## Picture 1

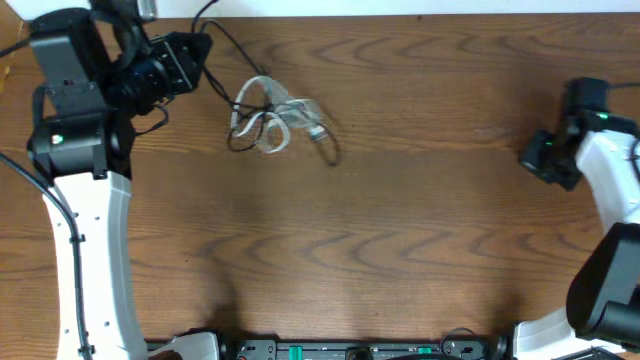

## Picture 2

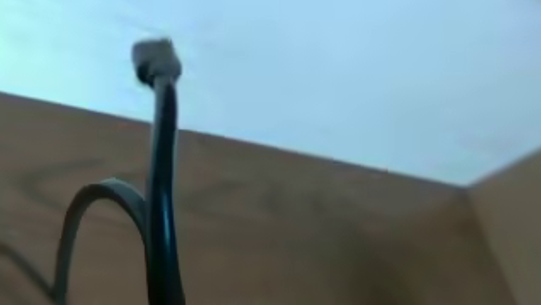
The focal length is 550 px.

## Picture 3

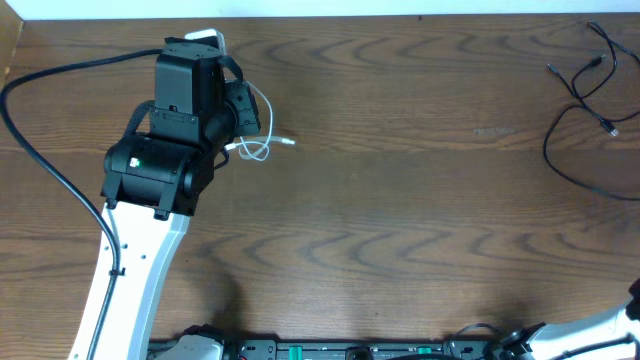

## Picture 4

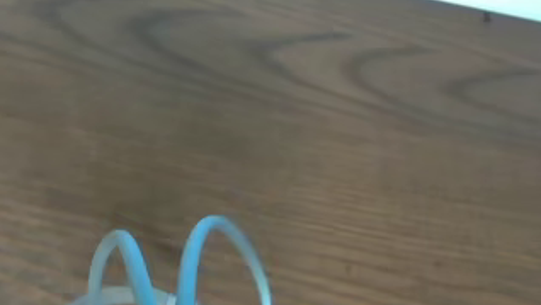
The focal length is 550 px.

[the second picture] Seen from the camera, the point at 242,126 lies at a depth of 29 inches.
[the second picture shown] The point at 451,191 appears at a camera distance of 44 inches.
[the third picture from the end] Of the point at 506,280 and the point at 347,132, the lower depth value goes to the point at 347,132.
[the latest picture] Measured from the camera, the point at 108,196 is 17 inches away.
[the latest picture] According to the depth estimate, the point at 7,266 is 15 inches from the camera.
